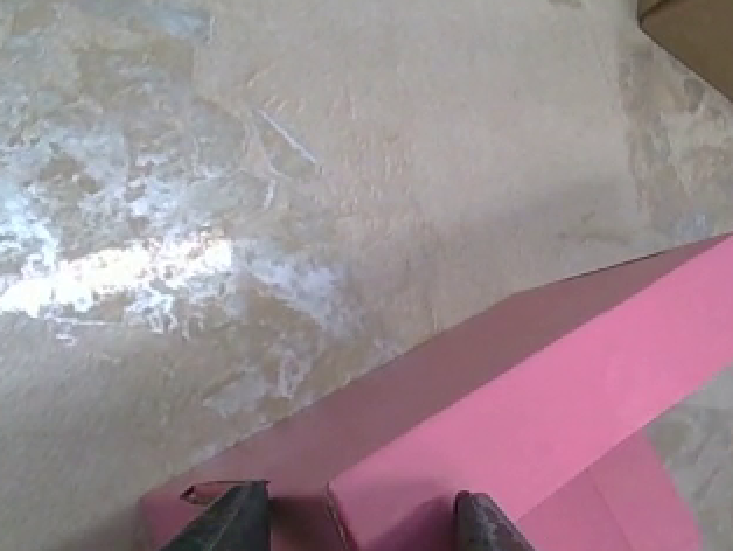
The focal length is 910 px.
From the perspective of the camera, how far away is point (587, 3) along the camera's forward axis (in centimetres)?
31.4

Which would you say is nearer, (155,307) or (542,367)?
(542,367)

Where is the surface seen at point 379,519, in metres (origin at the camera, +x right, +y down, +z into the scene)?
(0.002, 0.038, 0.138)

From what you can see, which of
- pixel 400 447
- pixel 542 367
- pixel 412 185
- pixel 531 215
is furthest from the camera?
pixel 531 215

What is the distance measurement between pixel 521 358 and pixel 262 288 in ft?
0.263

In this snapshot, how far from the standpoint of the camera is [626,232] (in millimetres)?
306

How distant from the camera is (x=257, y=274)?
225mm

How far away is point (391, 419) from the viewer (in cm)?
16.2

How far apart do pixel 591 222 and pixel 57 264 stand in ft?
0.564

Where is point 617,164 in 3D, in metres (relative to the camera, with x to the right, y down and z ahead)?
(0.085, -0.037, 0.309)

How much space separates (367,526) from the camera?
0.136 meters

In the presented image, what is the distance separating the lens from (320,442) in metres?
0.171

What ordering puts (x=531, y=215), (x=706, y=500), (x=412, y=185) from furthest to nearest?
(x=706, y=500)
(x=531, y=215)
(x=412, y=185)

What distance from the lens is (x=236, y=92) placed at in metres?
0.231

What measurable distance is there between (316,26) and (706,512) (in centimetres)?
20.7

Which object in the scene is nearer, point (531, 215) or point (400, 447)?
point (400, 447)

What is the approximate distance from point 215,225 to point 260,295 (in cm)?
2.0

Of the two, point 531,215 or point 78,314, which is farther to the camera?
point 531,215

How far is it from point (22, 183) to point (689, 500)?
23.3 cm

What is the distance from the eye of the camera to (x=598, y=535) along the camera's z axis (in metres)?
0.264

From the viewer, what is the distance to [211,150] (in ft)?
0.734

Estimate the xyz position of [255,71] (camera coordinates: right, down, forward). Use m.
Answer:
(-0.028, -0.051, 0.235)

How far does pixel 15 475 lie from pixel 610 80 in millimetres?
229
